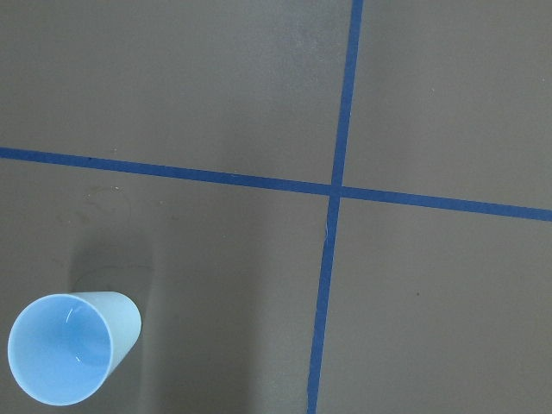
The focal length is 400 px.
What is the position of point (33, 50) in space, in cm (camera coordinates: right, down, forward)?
(-23.3, -14.9, 37.9)

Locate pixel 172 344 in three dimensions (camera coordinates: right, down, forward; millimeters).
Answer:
(-94, 127, 363)

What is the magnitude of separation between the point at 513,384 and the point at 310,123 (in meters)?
0.297

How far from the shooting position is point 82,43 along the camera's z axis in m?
0.378

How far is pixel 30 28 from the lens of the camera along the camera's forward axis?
38.0 centimetres

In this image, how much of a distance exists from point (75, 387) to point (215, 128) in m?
0.241

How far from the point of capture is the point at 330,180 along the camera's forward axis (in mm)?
366

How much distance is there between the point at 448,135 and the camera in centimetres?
36.5

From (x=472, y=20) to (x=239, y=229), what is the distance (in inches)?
11.48

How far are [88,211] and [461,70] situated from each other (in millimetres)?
370

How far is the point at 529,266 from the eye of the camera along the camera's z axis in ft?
1.173

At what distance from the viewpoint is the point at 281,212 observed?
365 millimetres

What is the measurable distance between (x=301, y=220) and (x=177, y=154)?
0.130 metres

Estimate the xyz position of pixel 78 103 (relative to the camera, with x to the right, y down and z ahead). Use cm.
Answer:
(-18.6, -9.6, 37.5)

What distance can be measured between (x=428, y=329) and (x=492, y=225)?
11.0 cm

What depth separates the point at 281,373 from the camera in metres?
0.358

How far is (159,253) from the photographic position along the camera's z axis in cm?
36.7

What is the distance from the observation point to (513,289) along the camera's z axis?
0.357m
